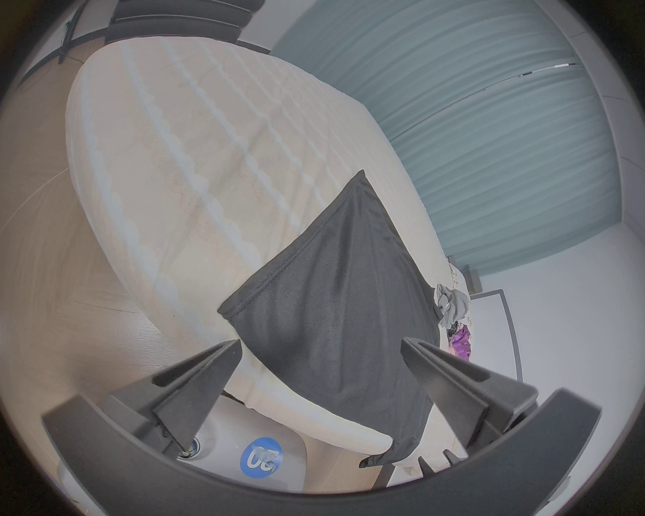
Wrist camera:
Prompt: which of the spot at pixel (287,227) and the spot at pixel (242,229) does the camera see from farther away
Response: The spot at pixel (287,227), I'd say.

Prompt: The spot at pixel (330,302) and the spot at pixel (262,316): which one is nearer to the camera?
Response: The spot at pixel (262,316) is closer to the camera.

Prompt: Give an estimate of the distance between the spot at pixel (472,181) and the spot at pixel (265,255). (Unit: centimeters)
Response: 179.5 cm or so.

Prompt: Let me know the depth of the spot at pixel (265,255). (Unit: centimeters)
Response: That's 17.3 cm.

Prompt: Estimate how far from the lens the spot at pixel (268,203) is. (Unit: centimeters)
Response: Close to 19.2 cm.

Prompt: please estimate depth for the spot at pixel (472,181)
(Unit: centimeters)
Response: I'd say 113.8 cm.

